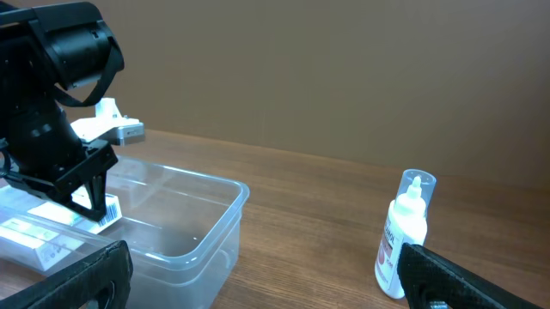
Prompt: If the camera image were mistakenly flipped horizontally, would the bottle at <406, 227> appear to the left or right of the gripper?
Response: Left

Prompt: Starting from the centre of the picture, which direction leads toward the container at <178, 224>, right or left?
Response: Left

